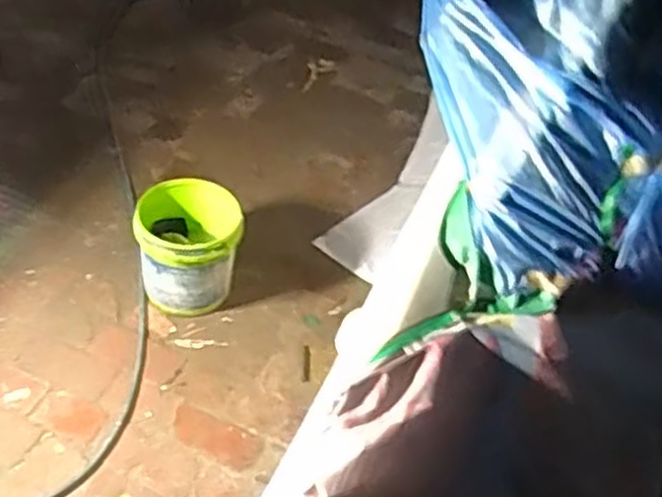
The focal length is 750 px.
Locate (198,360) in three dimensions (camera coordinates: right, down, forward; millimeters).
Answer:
(-320, 269, 1772)

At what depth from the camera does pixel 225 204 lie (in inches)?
73.68

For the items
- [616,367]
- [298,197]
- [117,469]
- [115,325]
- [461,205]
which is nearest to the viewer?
[616,367]

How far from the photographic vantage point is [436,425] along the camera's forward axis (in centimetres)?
56.2

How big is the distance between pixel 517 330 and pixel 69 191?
170.3cm

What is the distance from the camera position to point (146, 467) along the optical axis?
154.2 cm

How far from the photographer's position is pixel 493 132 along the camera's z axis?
0.75 m

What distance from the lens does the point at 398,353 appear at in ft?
2.06

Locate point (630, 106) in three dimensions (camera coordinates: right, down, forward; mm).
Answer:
(235, -110, 665)

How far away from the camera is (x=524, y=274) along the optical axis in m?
0.66

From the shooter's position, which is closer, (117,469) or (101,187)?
(117,469)

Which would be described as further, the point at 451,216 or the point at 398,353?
the point at 451,216

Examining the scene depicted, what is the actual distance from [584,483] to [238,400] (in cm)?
126.2

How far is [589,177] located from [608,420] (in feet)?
0.70

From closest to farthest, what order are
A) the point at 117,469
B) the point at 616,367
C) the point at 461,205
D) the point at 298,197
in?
the point at 616,367
the point at 461,205
the point at 117,469
the point at 298,197

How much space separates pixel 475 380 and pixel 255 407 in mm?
1177

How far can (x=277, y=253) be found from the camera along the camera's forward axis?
205.7 cm

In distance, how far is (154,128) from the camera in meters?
2.24

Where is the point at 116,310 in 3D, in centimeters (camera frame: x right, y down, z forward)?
(-52.6, 15.0, 179.1)

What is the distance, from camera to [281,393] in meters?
1.73

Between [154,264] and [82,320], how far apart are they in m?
0.23

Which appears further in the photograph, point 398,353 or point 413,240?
point 413,240

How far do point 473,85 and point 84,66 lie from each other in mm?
1832
